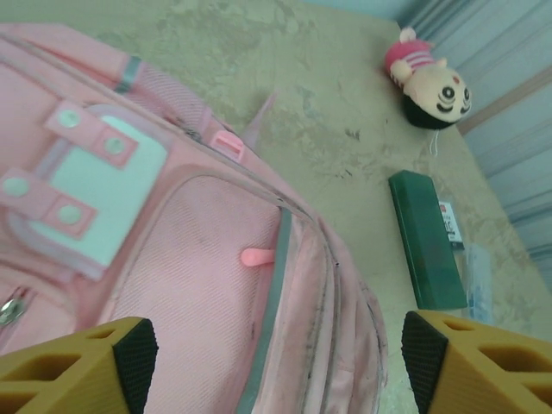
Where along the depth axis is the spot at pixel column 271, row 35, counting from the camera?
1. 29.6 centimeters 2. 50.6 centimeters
2
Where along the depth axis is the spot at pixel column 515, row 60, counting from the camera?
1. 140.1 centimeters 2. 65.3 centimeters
2
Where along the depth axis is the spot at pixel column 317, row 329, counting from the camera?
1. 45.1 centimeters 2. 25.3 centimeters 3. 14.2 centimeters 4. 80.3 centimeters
2
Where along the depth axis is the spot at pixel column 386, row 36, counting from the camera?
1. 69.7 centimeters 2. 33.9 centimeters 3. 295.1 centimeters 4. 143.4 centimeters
1
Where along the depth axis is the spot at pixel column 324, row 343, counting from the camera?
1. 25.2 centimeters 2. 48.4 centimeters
1
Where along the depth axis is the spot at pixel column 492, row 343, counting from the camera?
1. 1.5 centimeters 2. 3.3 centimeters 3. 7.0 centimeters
3
